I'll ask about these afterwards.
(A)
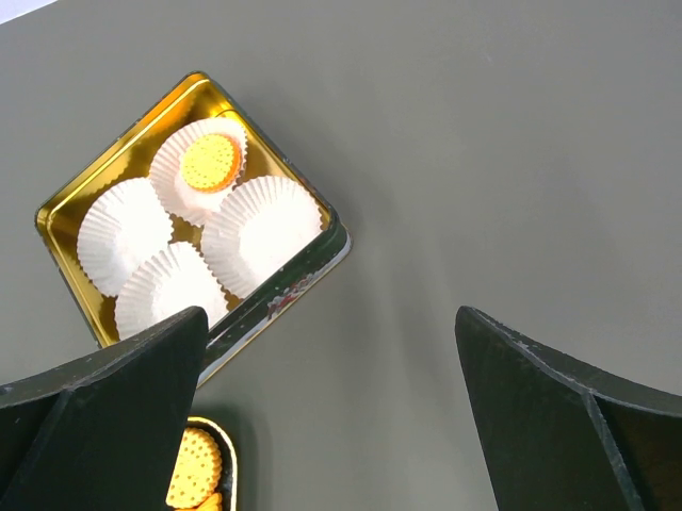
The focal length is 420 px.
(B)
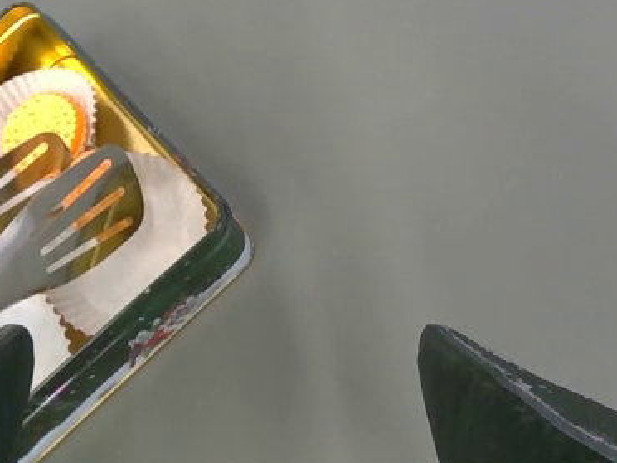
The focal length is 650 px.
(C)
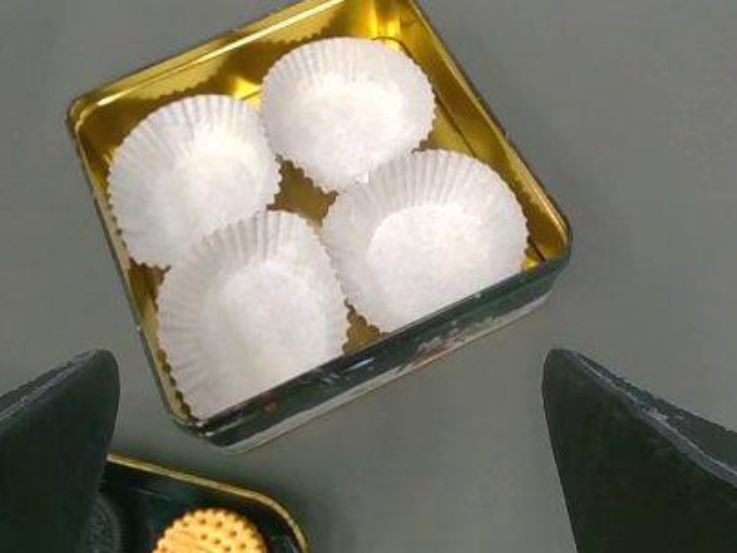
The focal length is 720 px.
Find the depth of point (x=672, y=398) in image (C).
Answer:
304 mm
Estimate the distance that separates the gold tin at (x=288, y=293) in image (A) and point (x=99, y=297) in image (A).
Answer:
144 mm
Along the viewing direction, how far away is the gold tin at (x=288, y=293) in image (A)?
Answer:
277 mm
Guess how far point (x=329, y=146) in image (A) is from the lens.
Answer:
325 mm
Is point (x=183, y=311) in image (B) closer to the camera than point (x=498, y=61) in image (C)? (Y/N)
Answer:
Y
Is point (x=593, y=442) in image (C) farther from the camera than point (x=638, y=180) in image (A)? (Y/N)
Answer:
N
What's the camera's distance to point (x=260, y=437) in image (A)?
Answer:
281 mm
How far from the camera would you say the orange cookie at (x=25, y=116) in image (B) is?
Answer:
334 mm
